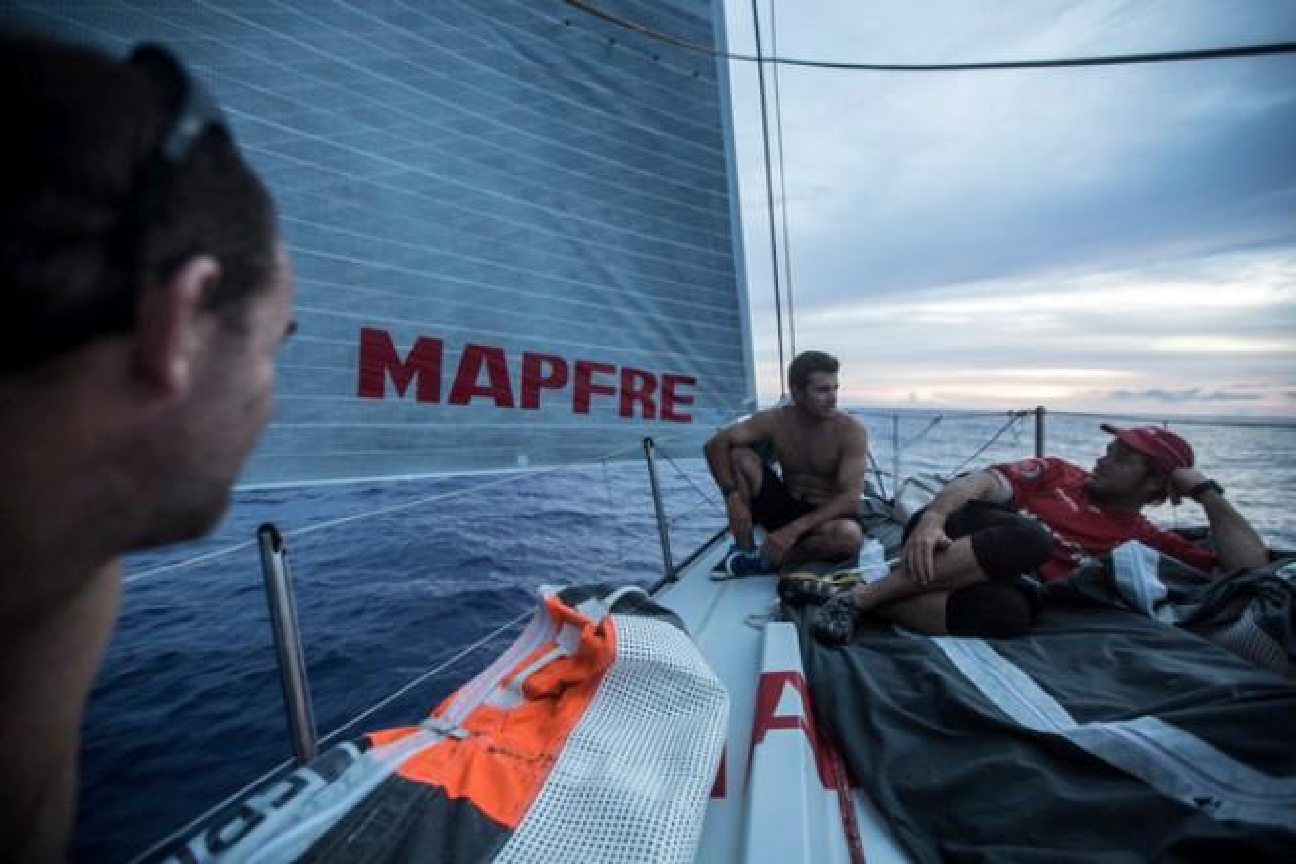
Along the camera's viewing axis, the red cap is 1.97 meters out.
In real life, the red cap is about 0.27 meters long.
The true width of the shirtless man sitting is 0.59 meters.
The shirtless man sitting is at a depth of 2.62 meters.
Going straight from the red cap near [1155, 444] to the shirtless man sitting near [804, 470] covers 1.07 meters.
